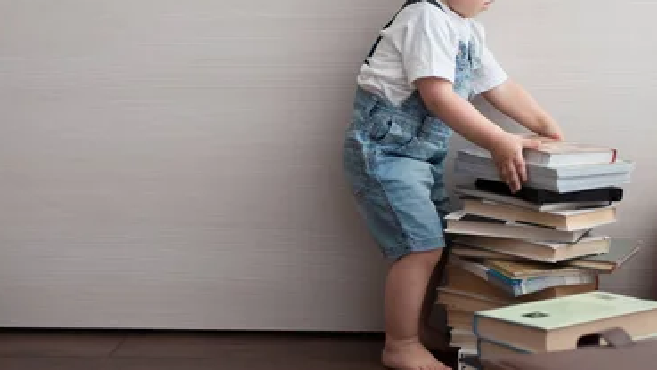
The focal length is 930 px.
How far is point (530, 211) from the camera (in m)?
1.549
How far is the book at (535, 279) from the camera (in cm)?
152.6
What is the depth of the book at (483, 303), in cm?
157.8
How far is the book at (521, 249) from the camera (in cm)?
155.4
